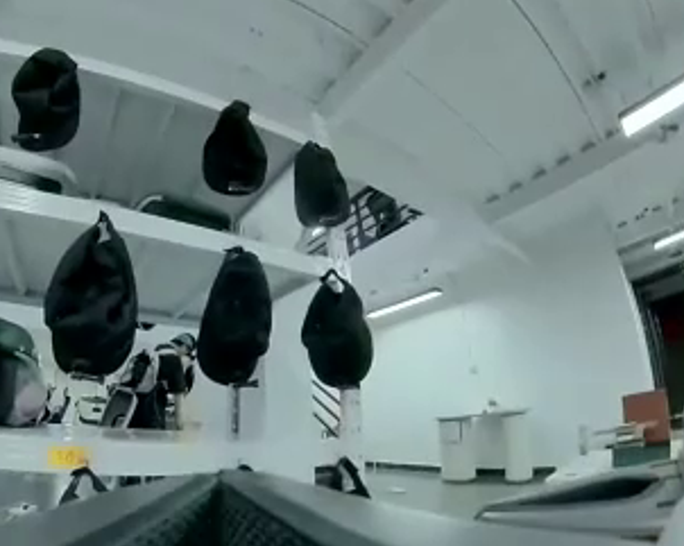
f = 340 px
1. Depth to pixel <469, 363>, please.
Roughly 4337 millimetres from the viewpoint.
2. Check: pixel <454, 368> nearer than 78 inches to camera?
nope
